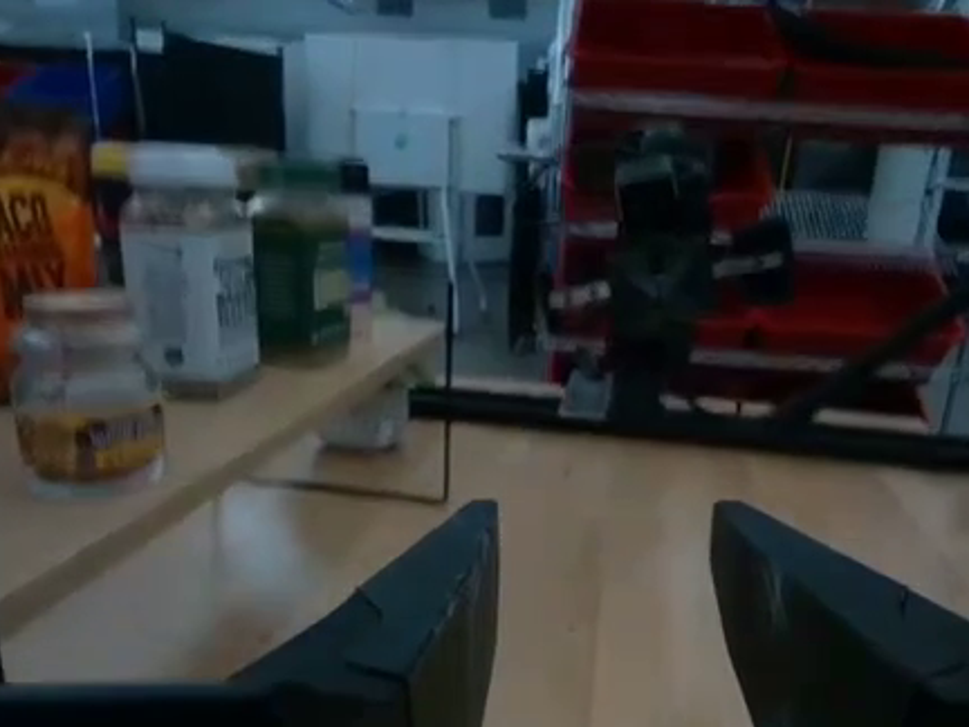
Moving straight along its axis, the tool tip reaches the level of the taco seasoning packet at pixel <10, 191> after 0.20 metres.
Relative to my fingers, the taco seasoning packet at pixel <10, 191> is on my left.
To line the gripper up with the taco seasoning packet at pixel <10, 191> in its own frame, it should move 0.23 metres left and 0.04 metres up.
